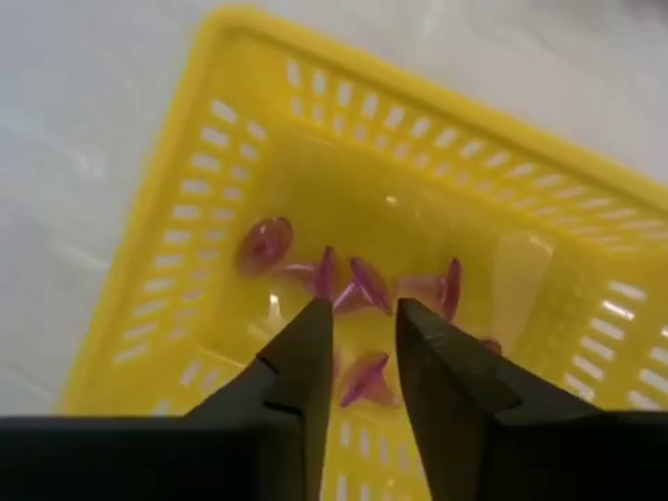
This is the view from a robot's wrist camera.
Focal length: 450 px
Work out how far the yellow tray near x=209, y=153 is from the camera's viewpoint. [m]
0.118
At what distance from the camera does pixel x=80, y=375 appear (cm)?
10.7
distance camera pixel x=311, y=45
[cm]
9.9
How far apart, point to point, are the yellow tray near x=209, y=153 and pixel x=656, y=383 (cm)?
13.8
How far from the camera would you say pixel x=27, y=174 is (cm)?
15.9
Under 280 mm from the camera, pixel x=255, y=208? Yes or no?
yes
